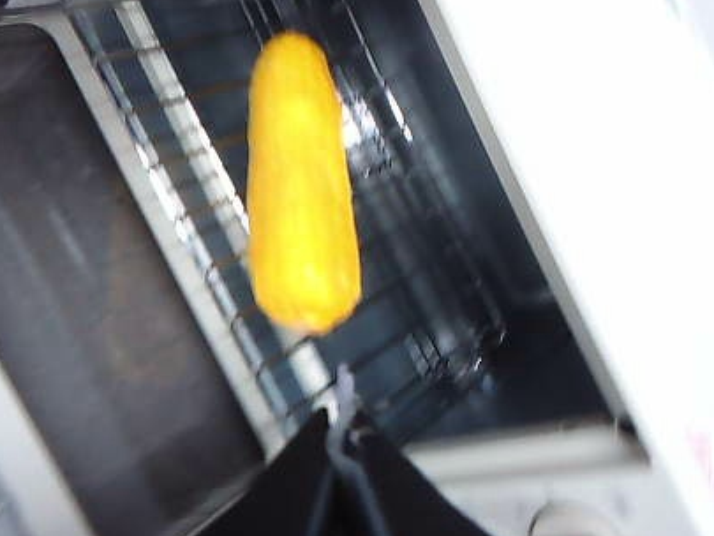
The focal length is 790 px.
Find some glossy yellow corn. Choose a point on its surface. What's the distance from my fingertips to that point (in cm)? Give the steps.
Where the fingertips would meet: at (341, 427), depth ≈ 13.4 cm
Glossy yellow corn: at (302, 223), depth ≈ 30.3 cm
Ahead = object depth - fingertip depth = 30.3 - 13.4 = 16.9 cm
Right of the fingertips ≈ -1.5 cm
Down from the fingertips ≈ -4.6 cm
Straight-line distance = √(ahead² + right² + down²) = √(16.9² + (-1.5)² + (-4.6)²) = 17.6 cm
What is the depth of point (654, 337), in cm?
28.7
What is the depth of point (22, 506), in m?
0.29
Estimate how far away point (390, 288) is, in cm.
45.5
